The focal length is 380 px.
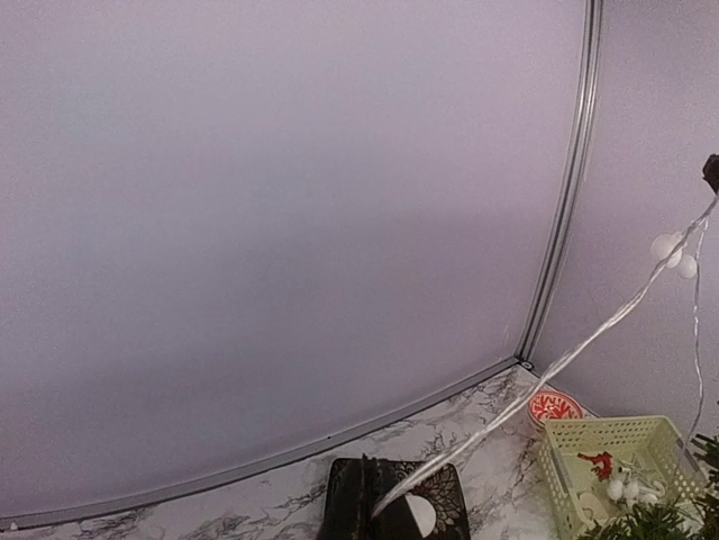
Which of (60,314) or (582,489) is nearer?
(60,314)

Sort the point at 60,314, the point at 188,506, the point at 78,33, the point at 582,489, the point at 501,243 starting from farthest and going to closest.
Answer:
the point at 501,243 → the point at 582,489 → the point at 188,506 → the point at 60,314 → the point at 78,33

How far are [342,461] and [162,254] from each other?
0.385m

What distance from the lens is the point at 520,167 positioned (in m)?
0.625

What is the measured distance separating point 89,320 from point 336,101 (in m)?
0.366

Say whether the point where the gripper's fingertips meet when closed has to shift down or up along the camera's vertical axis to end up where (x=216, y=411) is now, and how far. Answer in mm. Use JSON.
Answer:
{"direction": "down", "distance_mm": 129}

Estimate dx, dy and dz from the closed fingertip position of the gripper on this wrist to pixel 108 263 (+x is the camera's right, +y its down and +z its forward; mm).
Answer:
(-265, -67, 233)

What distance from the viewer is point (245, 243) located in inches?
16.05

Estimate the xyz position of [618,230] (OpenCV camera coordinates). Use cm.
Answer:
(52.1, -9.8, 66.2)

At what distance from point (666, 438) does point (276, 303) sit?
73.5 cm

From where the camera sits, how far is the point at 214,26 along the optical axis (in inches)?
11.51

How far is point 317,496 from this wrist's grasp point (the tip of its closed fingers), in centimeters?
48.0

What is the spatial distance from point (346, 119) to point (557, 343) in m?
0.719

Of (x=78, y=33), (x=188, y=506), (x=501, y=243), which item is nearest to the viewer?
(x=78, y=33)

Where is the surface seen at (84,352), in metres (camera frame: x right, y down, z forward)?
(-0.315, 0.084, 0.338)

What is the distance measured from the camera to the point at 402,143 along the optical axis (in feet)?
1.542

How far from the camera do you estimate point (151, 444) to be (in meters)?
0.426

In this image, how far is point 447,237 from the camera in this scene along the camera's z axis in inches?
23.11

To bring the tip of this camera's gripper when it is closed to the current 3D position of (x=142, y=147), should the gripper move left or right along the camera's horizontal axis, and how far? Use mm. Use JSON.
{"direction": "left", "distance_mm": 216}

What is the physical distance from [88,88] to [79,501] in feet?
1.802

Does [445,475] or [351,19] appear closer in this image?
[351,19]

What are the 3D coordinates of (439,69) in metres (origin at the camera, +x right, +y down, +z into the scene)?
(0.099, -0.280, 0.452)

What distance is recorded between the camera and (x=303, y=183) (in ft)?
1.375

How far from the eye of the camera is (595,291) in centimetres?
72.6

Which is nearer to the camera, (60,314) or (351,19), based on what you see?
(60,314)

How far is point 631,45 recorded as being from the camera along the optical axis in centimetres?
53.4

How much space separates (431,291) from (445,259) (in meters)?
0.058
